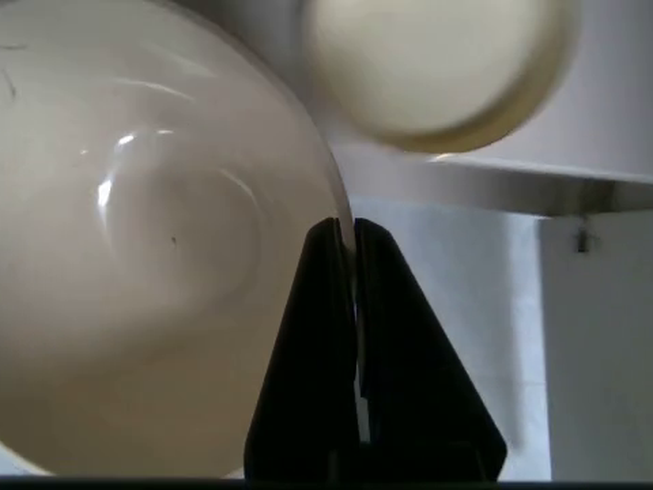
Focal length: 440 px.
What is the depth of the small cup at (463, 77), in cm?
28.3
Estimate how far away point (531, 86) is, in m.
0.288
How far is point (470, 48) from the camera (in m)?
0.295
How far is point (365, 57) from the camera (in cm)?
30.1
